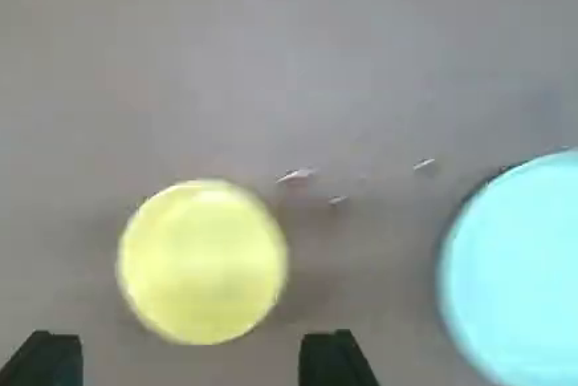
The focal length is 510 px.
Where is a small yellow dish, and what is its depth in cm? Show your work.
Location: (200, 261)
Edges: (117, 261), (288, 261)
Size in the image = 288 − 117 = 171 px
Physical size ≈ 12.4 cm
Depth = focal length × physical size ÷ size in the image = 510 × 12.4 ÷ 171 = 37.0 cm
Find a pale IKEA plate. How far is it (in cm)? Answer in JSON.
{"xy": [549, 275], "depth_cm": 38.3}
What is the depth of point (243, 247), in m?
0.402
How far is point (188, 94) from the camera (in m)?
0.407
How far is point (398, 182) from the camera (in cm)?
39.4
